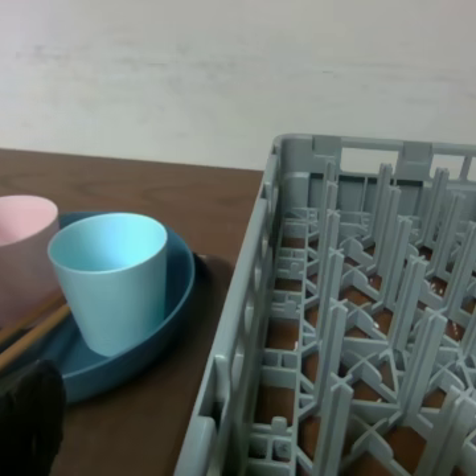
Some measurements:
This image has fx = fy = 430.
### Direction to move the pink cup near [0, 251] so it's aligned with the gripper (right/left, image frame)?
right

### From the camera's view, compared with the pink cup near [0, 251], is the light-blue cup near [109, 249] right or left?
right

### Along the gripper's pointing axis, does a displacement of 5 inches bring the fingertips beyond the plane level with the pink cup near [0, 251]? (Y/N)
N

